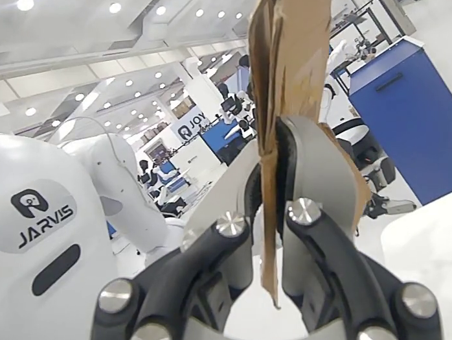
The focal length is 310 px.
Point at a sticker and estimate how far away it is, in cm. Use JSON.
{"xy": [22, 220], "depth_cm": 29.6}
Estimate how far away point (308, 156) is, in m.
0.102
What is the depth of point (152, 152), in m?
5.731
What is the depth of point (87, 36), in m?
5.202
